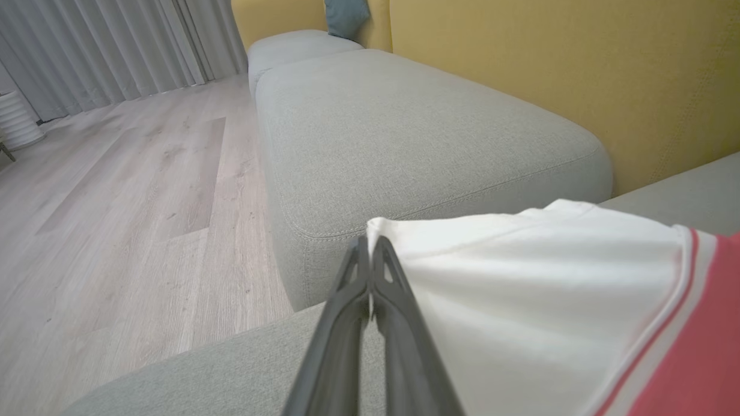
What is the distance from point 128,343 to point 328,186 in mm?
655

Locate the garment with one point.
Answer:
[525, 303]

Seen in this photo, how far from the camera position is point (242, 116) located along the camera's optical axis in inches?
74.10

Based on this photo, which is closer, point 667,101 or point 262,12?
point 667,101

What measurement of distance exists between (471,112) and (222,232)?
811mm

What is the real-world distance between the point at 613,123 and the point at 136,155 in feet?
6.651

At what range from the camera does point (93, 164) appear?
156.9cm

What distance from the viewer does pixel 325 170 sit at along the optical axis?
1.485 ft

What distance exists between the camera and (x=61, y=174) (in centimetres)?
153.4

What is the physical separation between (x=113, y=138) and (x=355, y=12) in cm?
175.0

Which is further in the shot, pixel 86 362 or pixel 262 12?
pixel 262 12

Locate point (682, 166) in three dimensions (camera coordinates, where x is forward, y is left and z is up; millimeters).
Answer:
(454, -504, 68)

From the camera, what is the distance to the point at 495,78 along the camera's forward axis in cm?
73.6

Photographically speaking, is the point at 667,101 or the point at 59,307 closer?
the point at 667,101

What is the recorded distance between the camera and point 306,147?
525 mm

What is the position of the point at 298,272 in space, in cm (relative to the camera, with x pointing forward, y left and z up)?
(39.1, 9.5, -8.7)

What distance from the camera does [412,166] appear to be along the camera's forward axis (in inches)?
16.95

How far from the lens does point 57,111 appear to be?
8.631ft
